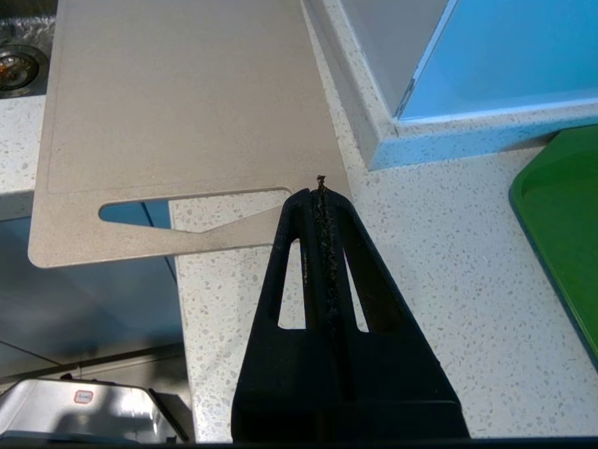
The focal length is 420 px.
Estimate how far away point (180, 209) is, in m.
0.308
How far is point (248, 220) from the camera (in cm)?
30.7
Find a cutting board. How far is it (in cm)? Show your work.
Pixel: (187, 113)
Endpoints: (43, 125), (331, 125)
Size in pixels = 331 - 43 = 288 px
Real size ≈ 23.4 cm
Distance from the camera = focal length × real size / size in pixels = 420 × 23.4 / 288 = 34.1 cm
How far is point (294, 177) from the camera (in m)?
0.324
